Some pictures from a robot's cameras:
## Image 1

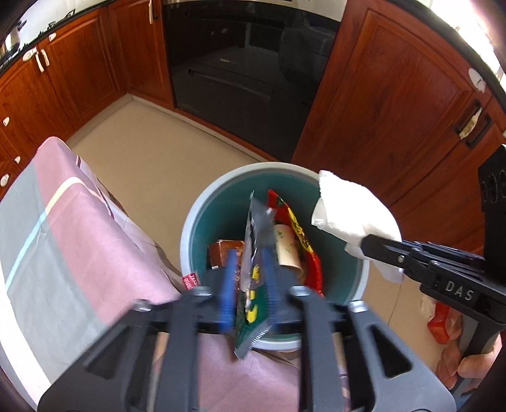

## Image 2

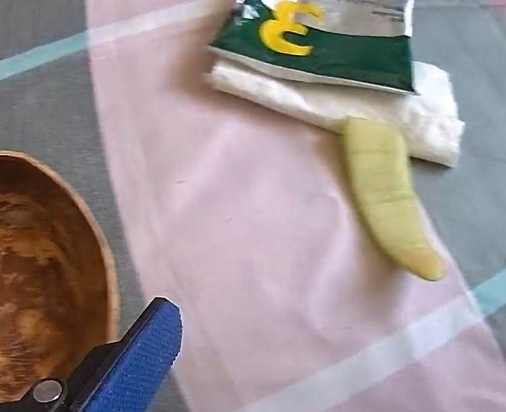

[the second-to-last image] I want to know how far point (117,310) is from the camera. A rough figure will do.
12 cm

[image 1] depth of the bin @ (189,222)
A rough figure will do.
21 cm

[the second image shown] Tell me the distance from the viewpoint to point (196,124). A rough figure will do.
20 cm

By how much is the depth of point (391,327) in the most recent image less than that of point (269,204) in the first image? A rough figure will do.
16 cm

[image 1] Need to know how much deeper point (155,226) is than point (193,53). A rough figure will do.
17 cm

